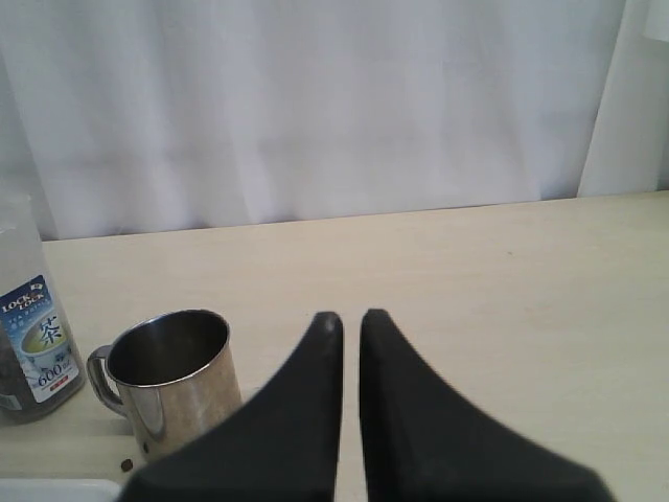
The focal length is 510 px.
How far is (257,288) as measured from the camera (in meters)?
0.566

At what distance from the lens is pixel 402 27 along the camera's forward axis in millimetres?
604

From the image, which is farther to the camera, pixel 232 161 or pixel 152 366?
pixel 232 161

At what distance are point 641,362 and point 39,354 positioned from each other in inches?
18.47

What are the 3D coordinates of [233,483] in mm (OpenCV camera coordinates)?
(-10, 25, 51)

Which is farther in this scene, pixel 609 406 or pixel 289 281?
pixel 289 281

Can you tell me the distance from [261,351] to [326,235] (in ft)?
0.773

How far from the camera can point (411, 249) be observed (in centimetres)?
61.3

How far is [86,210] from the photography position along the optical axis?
2.371ft

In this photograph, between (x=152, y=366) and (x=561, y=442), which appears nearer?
(x=561, y=442)

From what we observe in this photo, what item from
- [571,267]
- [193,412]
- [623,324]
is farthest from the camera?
[571,267]

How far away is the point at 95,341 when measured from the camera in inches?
19.85

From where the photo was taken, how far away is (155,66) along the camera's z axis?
2.063ft

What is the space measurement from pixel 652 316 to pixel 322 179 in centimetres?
40.2

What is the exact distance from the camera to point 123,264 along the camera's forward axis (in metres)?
0.650

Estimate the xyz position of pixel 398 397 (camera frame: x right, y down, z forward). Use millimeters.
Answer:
(10, 25, 77)

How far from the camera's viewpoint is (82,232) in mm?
738

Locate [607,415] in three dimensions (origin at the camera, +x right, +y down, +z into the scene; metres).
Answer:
(0.194, 0.131, 0.367)

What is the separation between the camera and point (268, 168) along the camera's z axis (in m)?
0.687

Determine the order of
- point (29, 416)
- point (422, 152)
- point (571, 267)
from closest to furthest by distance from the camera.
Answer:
1. point (29, 416)
2. point (571, 267)
3. point (422, 152)

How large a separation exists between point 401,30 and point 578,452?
468mm

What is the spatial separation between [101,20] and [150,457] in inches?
19.45

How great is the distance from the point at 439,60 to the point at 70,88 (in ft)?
1.489
